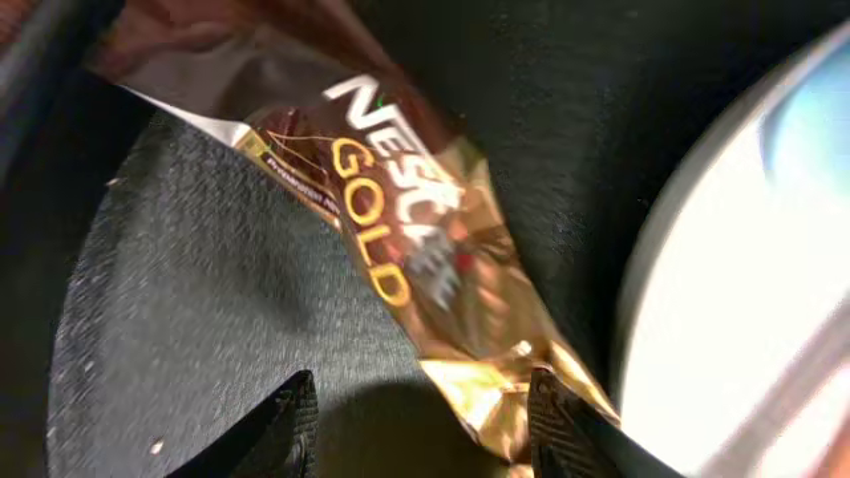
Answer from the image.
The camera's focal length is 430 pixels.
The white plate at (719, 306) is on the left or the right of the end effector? right
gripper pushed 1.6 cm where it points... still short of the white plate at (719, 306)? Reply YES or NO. YES
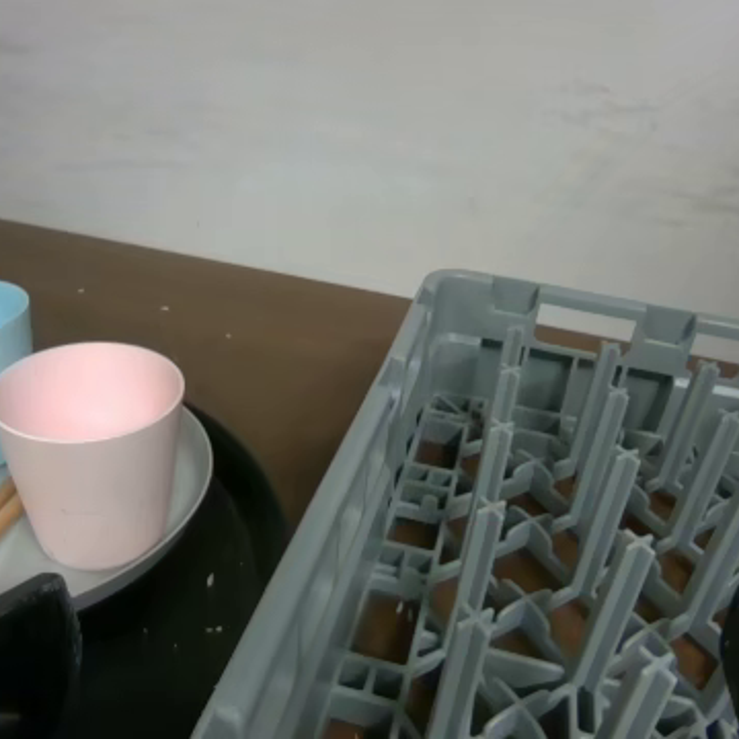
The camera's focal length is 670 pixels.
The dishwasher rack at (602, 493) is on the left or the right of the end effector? right
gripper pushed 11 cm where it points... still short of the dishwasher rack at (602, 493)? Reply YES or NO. YES
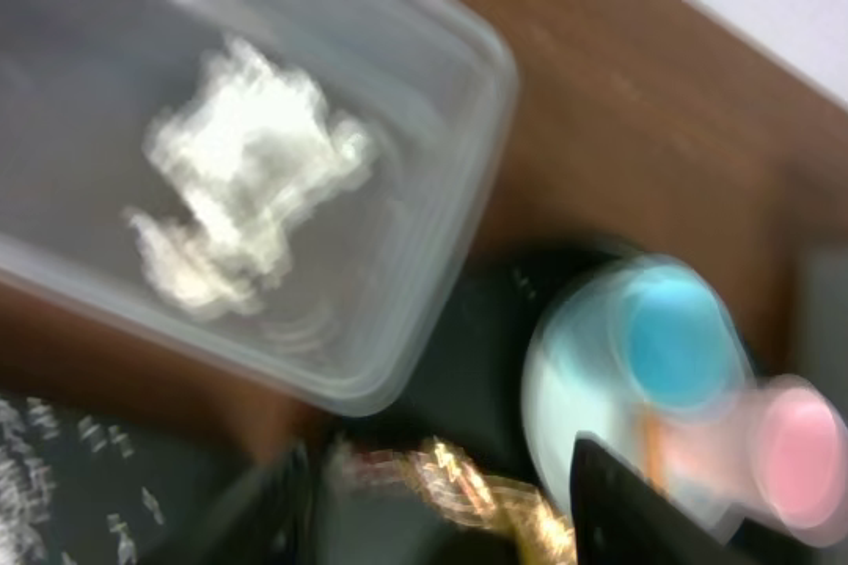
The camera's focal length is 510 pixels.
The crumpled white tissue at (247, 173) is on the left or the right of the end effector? left
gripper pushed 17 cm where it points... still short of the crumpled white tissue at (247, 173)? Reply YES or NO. YES
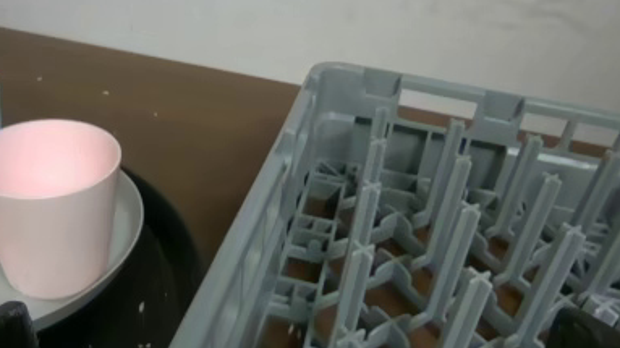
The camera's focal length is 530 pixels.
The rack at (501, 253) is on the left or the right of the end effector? right
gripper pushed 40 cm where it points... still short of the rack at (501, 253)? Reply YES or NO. NO
